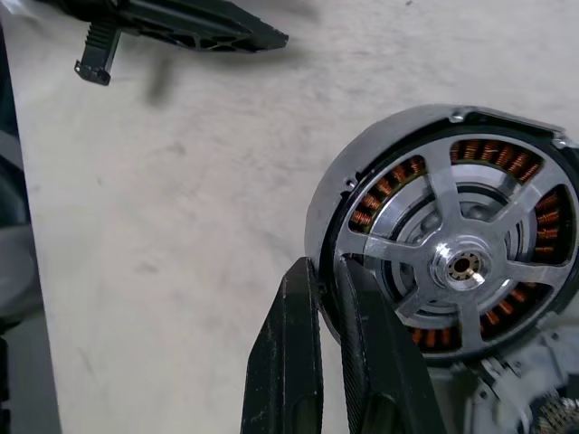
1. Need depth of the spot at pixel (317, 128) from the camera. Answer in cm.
~18.2 centimetres
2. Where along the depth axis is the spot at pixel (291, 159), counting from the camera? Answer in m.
~0.181 metres
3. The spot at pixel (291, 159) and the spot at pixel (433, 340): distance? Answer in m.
~0.109 metres
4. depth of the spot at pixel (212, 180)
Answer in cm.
~18.6 centimetres
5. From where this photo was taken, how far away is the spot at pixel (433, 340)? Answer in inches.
~4.0 inches
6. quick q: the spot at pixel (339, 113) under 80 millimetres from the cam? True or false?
False
